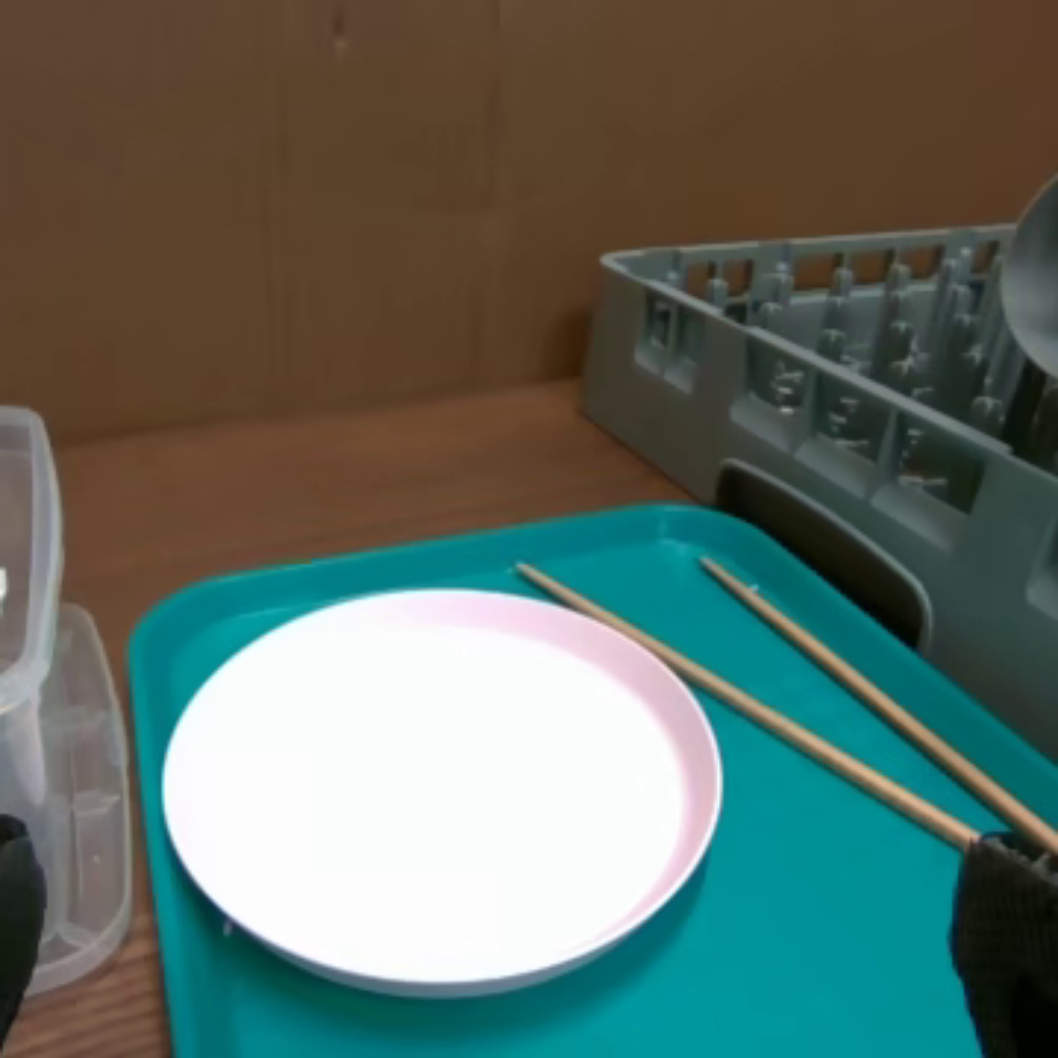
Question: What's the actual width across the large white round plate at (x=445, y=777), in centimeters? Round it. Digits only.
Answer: 18

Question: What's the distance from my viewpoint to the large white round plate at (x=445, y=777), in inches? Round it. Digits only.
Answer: 13

